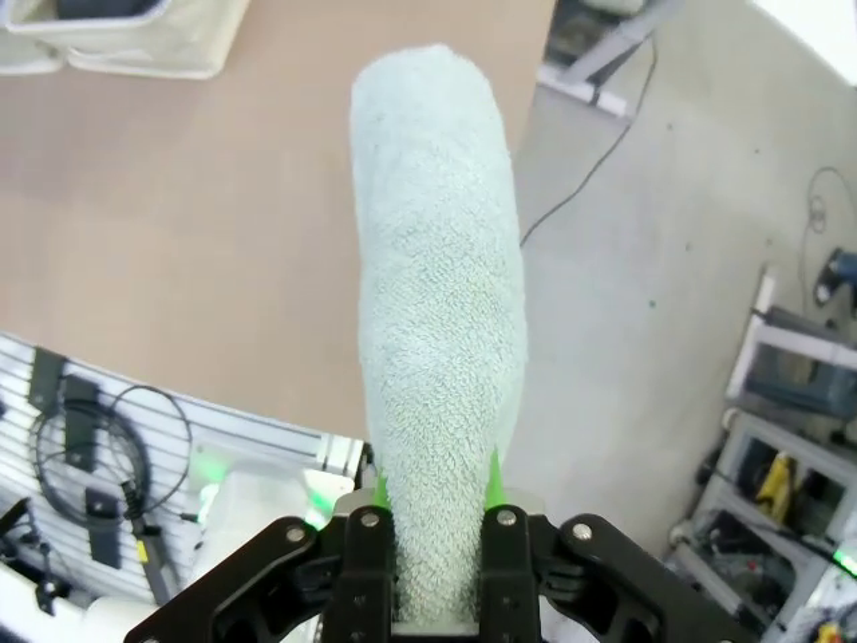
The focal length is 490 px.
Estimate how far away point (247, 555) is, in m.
0.093
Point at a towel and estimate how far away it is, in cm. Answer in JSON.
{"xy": [442, 277], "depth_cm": 13.6}
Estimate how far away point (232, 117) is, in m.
0.438
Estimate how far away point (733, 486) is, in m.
1.444
